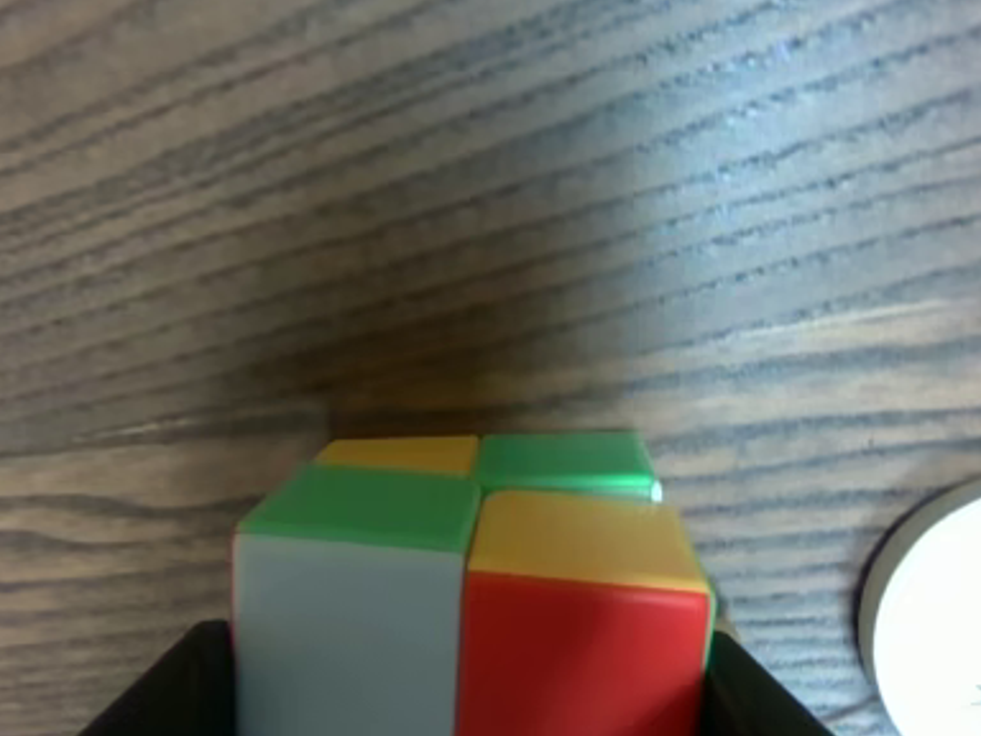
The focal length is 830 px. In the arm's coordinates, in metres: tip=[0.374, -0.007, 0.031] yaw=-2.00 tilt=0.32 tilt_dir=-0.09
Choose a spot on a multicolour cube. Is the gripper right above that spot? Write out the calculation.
Multicolour cube: at (473, 601)
Spot straight below the gripper: (465, 664)
Gap right in the image ~ 0.002 m
Gap up in the image ~ 0.013 m
Image right, in the arm's axes = (cos(yaw), sin(yaw)) = (cos(-2.00), sin(-2.00)) = (-0.416, -0.909)
Image up, in the arm's axes = (-sin(yaw), cos(yaw)) = (0.909, -0.416)
Move = gap right * image right + gap up * image up = 0.002 * (-0.416, -0.909) + 0.013 * (0.909, -0.416) = (0.011, -0.007) m
Target = tip + move = (0.374, -0.007) + (0.011, -0.007) = (0.385, -0.014) m
Distance to move = sqrt(0.011**2 + (-0.007)**2) = 0.013 m
Lined up (within 0.02 m)? 0.013 < 0.02, so yes
